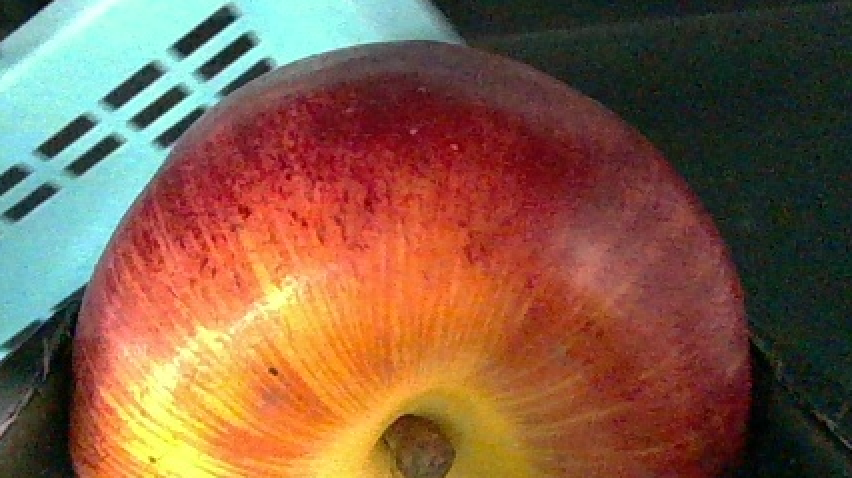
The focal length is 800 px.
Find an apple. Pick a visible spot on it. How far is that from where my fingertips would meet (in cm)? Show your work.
Where the fingertips would meet: at (396, 332), depth ≈ 10.0 cm
Apple: at (411, 359), depth ≈ 6.7 cm
Forward = object depth - fingertip depth = 6.7 - 10.0 = -3.3 cm
Right of the fingertips ≈ -0.1 cm
Down from the fingertips ≈ -0.5 cm
Total distance = √(forward² + right² + down²) = √((-3.3)² + (-0.1)² + (-0.5)²) = 3.3 cm
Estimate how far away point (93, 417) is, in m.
0.075
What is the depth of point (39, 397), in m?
0.076
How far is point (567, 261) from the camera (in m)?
0.067
